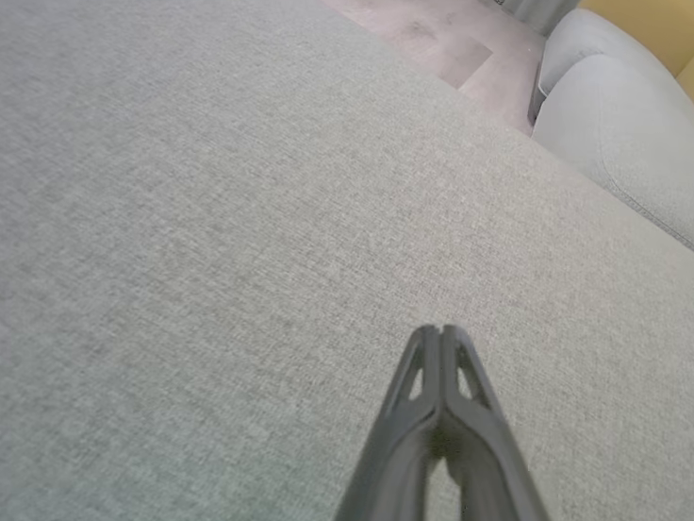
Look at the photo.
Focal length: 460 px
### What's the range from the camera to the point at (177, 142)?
About 19.9 cm

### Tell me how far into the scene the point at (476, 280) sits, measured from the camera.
About 20.2 cm

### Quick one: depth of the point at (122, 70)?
About 22.2 cm

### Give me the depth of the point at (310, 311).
About 16.3 cm

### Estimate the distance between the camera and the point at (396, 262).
About 19.2 cm

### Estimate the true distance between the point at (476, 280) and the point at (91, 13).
About 22.1 cm

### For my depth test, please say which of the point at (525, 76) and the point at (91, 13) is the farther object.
The point at (525, 76)

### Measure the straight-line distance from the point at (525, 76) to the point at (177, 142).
About 226.1 cm

